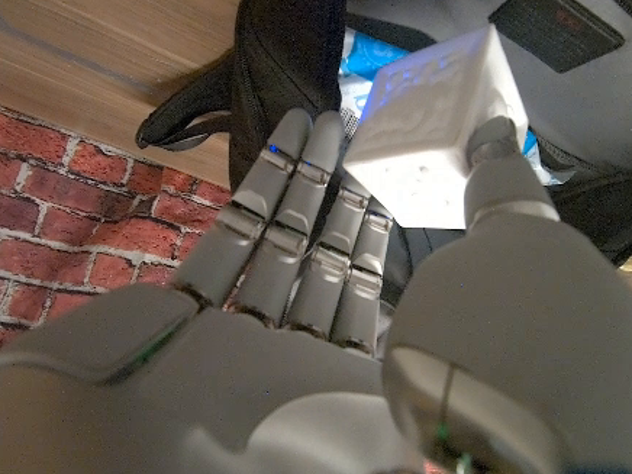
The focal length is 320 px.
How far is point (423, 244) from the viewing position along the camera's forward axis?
0.966ft

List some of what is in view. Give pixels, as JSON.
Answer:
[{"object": "white box", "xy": [434, 119]}]

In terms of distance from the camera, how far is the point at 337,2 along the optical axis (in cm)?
15.8

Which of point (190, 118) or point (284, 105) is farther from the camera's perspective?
point (190, 118)

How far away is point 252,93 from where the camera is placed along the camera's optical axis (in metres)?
0.23

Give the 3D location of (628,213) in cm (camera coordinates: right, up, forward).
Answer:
(24.8, 1.7, 23.4)

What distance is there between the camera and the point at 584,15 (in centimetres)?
14.6

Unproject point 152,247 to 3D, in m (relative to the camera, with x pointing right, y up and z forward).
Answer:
(-0.304, -0.020, 0.640)

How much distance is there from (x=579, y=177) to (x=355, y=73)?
0.21 meters

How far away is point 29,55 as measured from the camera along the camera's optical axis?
0.48m

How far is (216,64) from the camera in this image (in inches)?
15.16

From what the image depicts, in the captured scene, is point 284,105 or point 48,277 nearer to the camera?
point 284,105

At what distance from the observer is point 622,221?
23.7 centimetres

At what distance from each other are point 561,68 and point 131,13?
0.40 meters

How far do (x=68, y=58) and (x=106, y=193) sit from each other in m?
0.30

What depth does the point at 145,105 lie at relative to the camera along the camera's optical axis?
20.13 inches

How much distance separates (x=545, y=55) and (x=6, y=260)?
85.1 cm

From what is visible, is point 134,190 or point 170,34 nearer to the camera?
point 170,34
